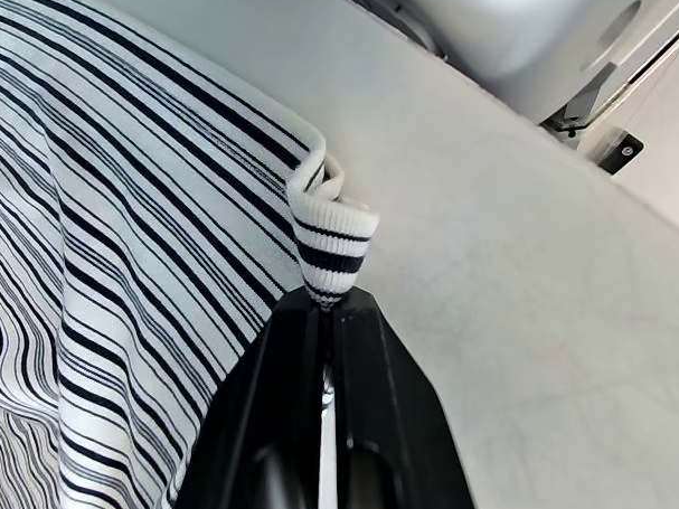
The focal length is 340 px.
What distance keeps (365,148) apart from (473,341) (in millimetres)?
58

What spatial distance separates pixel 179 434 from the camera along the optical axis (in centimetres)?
12.2

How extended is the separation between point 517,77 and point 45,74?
7.37 inches

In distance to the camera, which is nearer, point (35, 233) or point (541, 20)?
point (541, 20)

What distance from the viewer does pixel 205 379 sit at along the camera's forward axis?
0.381ft

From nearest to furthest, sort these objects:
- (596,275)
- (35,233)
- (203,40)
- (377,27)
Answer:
(596,275) → (377,27) → (203,40) → (35,233)

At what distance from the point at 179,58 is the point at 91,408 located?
0.462 feet

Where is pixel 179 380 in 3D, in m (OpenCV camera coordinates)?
(-0.058, 0.046, 0.120)

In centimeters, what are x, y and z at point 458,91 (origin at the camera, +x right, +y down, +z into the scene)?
(2.9, -4.0, 8.6)

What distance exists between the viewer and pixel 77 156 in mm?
141

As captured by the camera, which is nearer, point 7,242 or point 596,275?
point 596,275

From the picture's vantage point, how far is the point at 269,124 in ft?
0.329

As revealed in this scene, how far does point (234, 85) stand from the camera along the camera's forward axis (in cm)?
10.8

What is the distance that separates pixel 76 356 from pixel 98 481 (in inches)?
2.25

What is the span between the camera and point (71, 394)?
0.140m

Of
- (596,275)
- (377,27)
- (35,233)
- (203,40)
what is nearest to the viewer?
(596,275)

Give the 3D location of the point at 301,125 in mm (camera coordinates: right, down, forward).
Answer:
(-11, -36, 99)

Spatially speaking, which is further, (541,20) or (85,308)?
(85,308)

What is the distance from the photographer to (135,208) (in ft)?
0.417

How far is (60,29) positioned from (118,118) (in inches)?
2.30

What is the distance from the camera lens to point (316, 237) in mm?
77

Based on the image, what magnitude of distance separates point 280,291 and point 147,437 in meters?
0.089

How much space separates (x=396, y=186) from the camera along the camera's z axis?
0.090 meters
